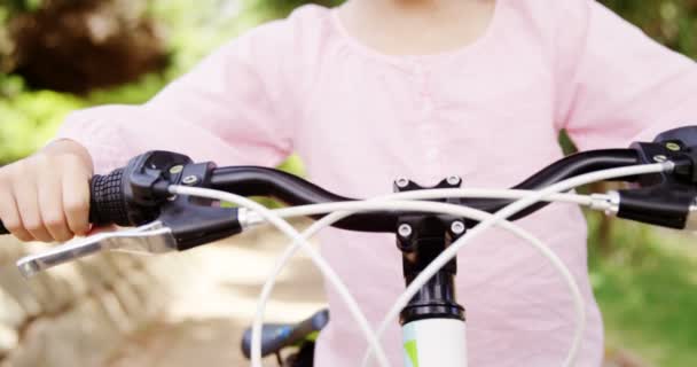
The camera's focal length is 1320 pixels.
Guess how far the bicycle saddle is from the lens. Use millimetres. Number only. 1218
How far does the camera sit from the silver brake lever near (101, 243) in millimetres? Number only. 717
